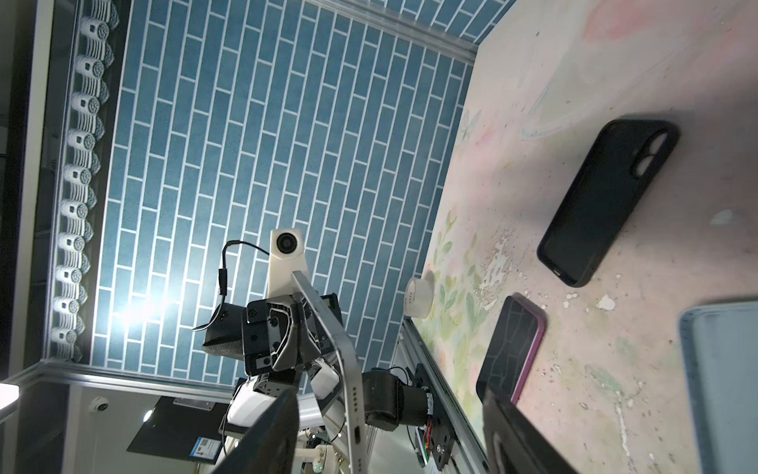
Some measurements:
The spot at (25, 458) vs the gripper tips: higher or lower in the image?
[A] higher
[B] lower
[B] lower

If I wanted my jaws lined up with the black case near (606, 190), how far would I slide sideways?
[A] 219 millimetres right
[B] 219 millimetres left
[A] 219 millimetres right

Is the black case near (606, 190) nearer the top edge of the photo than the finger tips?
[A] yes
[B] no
[A] yes

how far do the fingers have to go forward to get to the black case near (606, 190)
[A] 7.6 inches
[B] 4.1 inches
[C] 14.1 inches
[A] 7.6 inches

